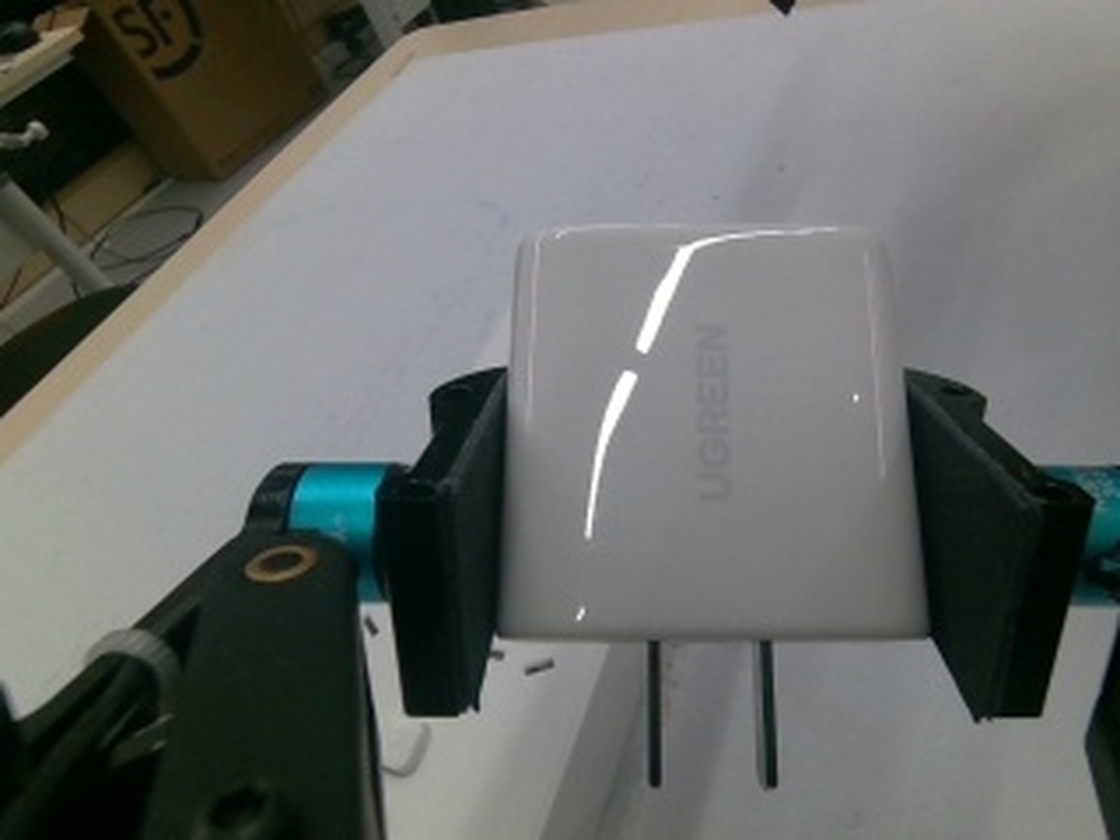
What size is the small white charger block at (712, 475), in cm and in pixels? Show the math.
True size ~ 4.8 cm
Edges: (712, 229), (712, 638)
Size in the image = 638 - 229 = 409 px
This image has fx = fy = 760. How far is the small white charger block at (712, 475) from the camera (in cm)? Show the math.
Distance = focal length * true size / size in the image = 760 * 4.8 / 409 = 8.9 cm
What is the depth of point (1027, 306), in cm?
25.8
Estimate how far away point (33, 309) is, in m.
1.930
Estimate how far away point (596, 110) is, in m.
0.441
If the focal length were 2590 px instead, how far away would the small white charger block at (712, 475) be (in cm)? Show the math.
Distance = focal length * true size / size in the image = 2590 * 4.8 / 409 = 30.4 cm
